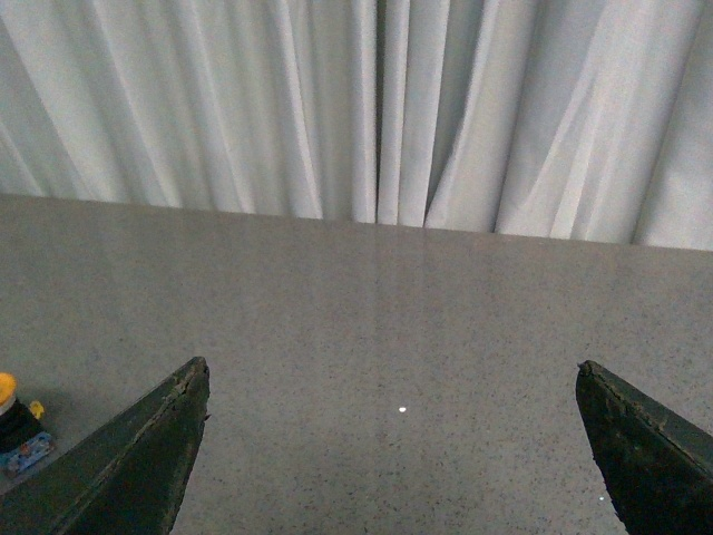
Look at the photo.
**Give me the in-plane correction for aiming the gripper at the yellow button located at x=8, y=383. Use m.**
0.269 meters left, then 0.166 meters down

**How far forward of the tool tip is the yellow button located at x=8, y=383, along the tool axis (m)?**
0.166 meters

